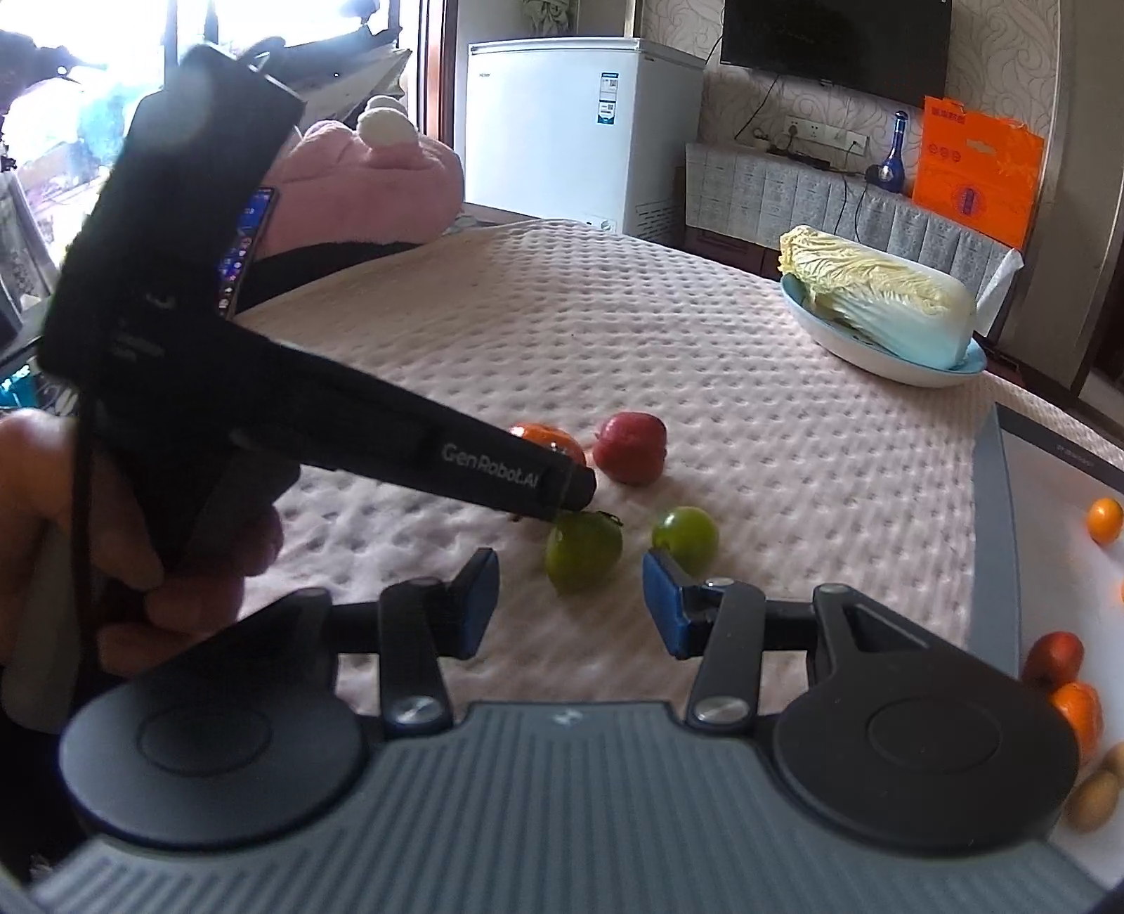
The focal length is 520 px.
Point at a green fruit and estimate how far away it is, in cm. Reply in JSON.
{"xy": [587, 544], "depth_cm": 18.4}
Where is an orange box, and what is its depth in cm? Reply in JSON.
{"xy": [981, 198], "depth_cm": 107.5}
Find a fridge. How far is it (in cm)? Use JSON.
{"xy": [575, 128], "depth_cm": 164.5}
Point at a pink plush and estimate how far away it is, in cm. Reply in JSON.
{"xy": [345, 188], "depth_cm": 41.7}
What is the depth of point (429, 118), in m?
2.018
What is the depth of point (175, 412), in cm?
8.7
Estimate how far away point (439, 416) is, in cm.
10.8
